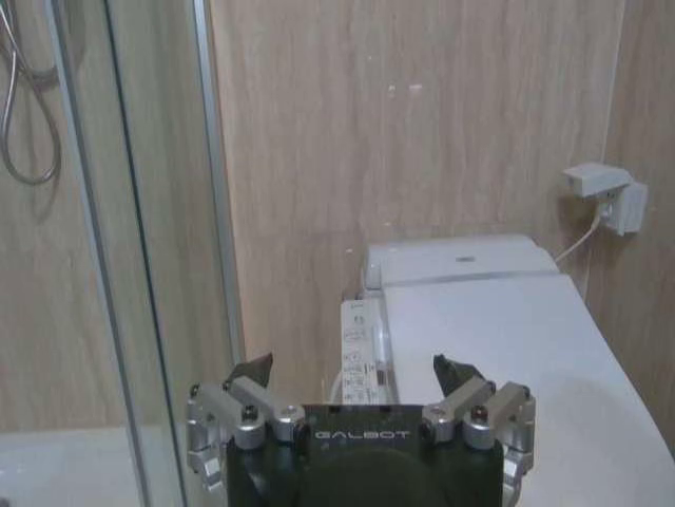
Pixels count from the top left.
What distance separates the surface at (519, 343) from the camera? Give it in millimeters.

598 mm

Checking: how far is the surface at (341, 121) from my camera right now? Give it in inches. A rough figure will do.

37 in

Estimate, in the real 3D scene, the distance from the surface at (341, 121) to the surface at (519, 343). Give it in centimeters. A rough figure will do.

61 cm

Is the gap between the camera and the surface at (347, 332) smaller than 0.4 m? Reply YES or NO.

NO

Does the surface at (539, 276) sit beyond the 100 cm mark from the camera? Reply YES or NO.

NO

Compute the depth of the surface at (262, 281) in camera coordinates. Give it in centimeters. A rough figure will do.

103 cm

